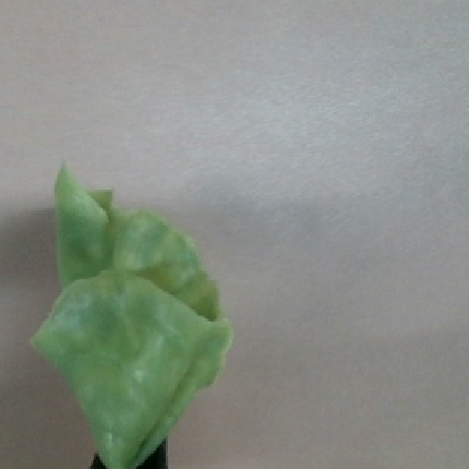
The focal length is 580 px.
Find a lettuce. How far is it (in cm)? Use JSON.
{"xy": [138, 336], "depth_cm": 14.0}
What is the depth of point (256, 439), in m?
0.221
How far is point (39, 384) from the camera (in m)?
0.220
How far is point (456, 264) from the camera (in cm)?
22.0
